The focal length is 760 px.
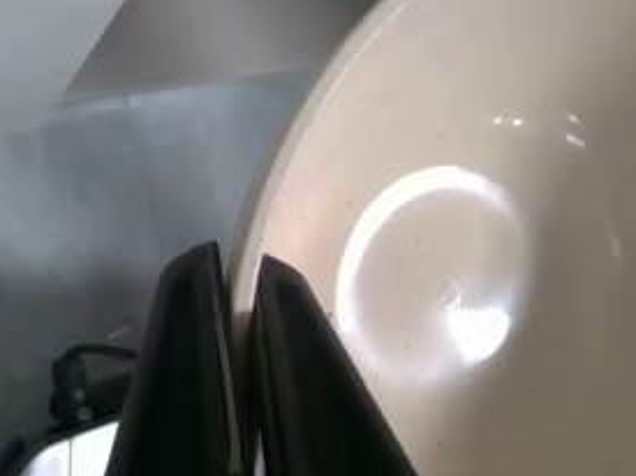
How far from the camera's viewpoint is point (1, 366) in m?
0.659

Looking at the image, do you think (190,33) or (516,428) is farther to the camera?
(190,33)

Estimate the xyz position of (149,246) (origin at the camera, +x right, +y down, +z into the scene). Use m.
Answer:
(-0.173, 0.008, 0.758)

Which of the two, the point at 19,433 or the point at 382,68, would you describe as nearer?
the point at 382,68

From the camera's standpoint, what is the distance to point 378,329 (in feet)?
0.568

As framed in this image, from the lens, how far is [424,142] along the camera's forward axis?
0.167 m

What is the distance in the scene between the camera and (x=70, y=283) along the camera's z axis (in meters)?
0.706

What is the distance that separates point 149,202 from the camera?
2.504 ft

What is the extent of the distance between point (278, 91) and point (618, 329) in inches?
28.09

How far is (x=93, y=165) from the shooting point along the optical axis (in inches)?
28.82

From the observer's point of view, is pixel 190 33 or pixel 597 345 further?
pixel 190 33

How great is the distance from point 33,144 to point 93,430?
34.5 centimetres

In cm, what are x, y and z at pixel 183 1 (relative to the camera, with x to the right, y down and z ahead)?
(-10.0, -17.5, 56.6)

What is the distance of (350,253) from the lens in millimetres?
169

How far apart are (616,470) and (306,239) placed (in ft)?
0.289

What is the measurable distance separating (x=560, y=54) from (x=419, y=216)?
0.137ft

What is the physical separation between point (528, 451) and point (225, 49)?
0.467 metres

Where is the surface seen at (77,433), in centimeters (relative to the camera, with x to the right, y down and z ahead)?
(-15.6, 12.7, 46.4)

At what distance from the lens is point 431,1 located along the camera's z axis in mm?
133

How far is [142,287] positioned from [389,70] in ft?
2.101

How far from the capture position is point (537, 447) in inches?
7.03
